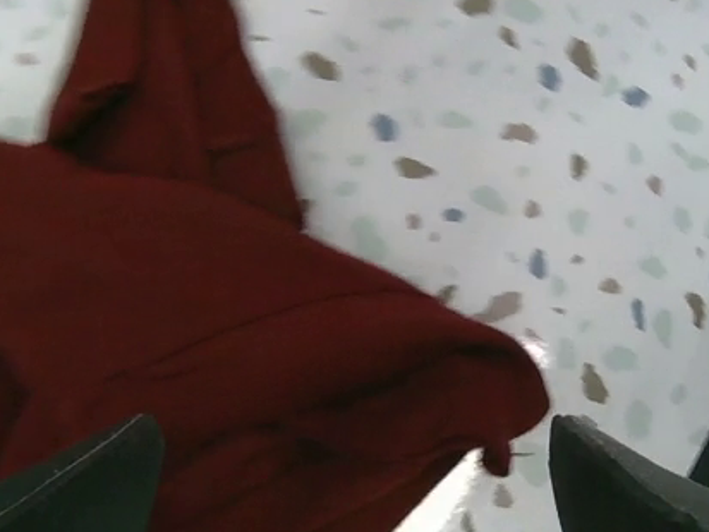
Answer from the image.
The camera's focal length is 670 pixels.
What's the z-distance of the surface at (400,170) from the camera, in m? 0.339 m, roughly.
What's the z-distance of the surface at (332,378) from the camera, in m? 0.260 m, roughly.
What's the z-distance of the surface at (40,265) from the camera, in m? 0.261 m, roughly.
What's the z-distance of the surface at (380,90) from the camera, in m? 0.352 m, roughly.
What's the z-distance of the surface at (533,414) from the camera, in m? 0.296 m, roughly.
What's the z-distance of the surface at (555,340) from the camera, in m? 0.323 m, roughly.
